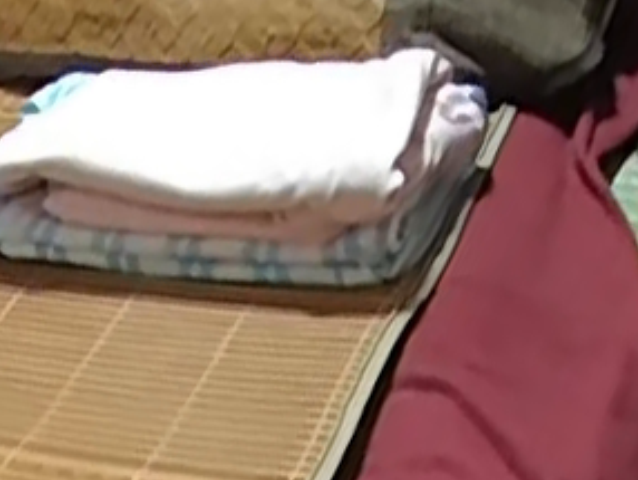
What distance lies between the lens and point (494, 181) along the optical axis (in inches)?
31.07

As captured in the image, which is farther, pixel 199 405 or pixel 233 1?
pixel 233 1

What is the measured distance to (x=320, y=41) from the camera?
0.857 meters

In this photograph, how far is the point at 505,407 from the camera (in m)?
0.623

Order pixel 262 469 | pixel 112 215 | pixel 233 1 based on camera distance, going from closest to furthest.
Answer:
pixel 262 469
pixel 112 215
pixel 233 1

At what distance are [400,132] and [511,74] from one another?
176 mm

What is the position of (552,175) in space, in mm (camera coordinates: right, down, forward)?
(134, -38, 786)

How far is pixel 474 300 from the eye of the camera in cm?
67.7

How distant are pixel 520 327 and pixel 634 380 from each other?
0.058 meters

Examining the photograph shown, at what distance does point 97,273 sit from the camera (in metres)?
0.740

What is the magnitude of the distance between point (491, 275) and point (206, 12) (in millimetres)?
314

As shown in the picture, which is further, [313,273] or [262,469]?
[313,273]

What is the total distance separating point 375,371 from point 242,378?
2.49 inches

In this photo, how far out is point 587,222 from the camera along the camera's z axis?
74.8 centimetres

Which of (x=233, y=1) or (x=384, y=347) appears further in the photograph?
(x=233, y=1)

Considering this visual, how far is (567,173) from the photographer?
0.781 metres

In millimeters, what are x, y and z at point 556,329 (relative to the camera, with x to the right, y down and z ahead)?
(115, 43, 669)

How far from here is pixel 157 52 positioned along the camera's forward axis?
0.906 meters

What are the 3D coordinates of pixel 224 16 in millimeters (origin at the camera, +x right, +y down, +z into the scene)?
(-63, -150, 890)

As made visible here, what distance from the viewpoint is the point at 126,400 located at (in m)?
0.645

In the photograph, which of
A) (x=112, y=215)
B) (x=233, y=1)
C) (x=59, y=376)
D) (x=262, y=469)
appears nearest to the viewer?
(x=262, y=469)

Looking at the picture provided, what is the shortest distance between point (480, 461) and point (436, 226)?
170 millimetres
